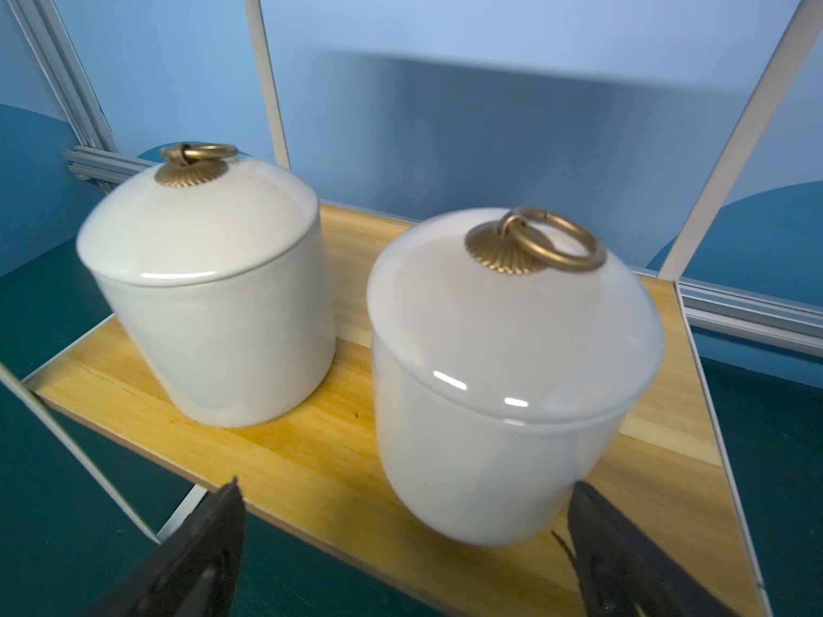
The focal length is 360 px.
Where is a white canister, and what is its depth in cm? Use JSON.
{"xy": [517, 330], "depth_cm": 8.8}
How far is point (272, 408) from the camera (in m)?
0.157
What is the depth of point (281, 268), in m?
0.123
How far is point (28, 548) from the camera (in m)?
0.263
